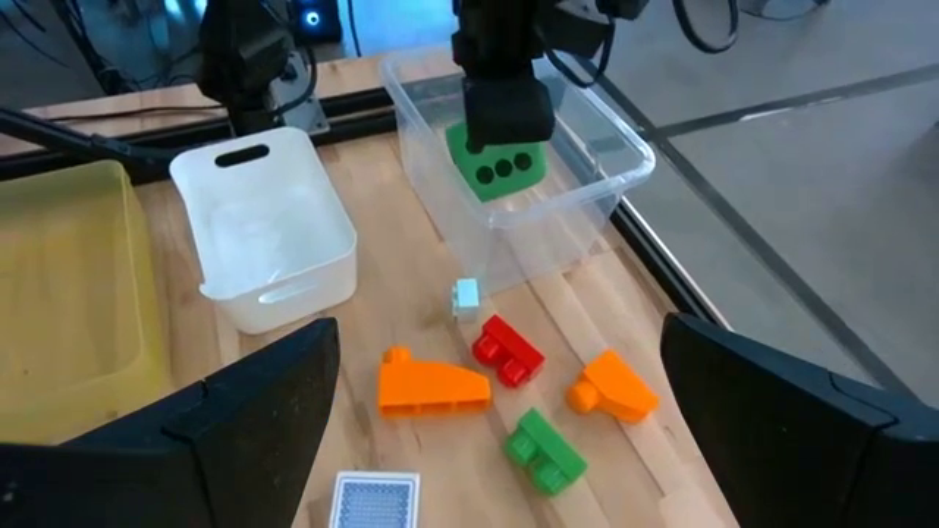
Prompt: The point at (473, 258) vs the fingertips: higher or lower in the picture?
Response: Higher.

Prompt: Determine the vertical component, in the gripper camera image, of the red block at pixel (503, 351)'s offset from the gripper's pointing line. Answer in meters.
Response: Down 0.177 m.

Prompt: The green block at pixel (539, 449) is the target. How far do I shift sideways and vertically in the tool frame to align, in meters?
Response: Right 0.048 m / down 0.226 m.

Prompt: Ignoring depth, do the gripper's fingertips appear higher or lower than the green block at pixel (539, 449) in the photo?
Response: Higher.

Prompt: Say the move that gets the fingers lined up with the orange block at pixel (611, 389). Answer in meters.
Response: Right 0.116 m / down 0.198 m.

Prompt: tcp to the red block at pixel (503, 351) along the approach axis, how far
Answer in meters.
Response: 0.288 m.

